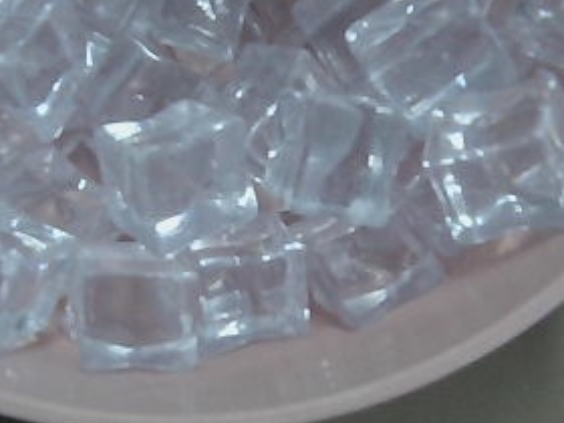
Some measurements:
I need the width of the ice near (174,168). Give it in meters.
0.027

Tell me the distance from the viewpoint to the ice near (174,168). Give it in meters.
0.183

